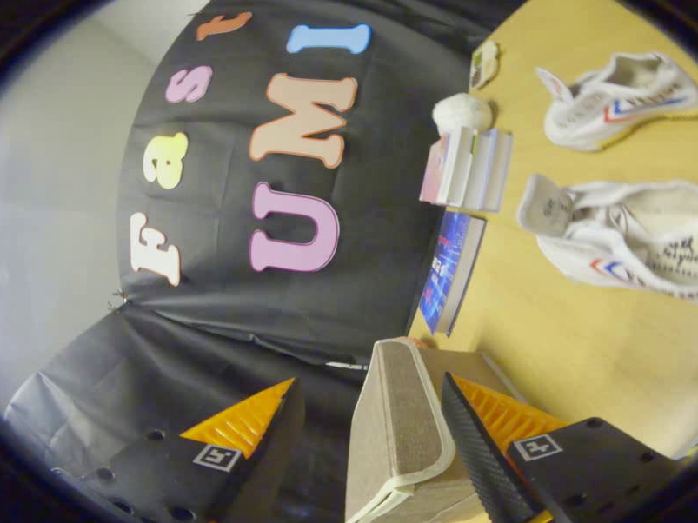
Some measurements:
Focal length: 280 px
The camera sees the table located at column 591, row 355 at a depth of 17.5 cm.
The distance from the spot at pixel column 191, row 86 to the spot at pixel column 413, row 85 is 88.7 cm.
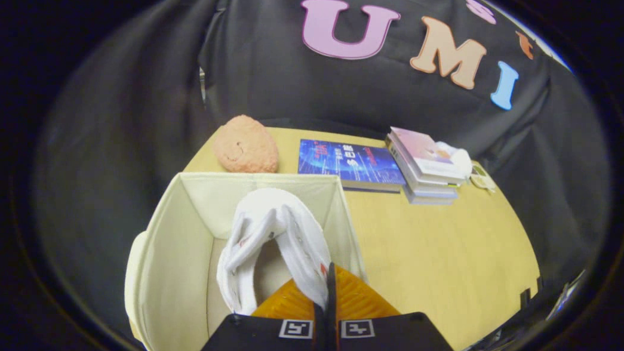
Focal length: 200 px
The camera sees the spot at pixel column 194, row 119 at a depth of 61.6 cm.
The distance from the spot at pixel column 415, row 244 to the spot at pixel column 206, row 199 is 38.6 cm.
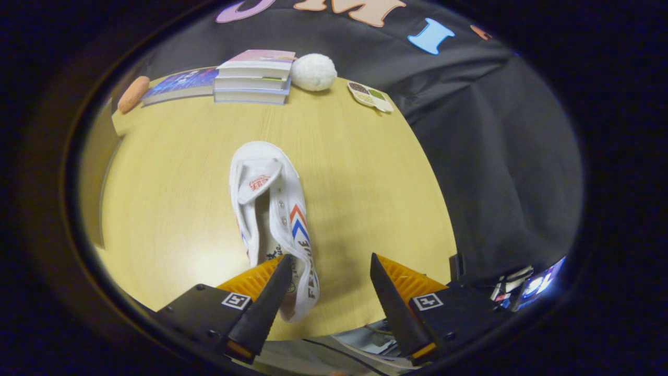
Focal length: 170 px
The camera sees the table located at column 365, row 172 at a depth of 34.7 cm.
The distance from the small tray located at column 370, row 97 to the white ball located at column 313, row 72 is 25.2 cm.
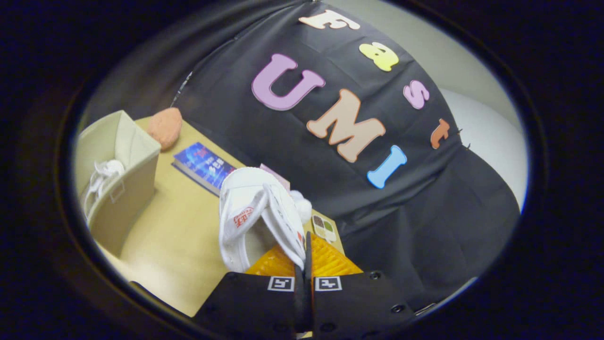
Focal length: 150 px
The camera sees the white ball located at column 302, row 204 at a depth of 59.0 cm.
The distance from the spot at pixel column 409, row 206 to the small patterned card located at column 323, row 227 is 70.6 cm.
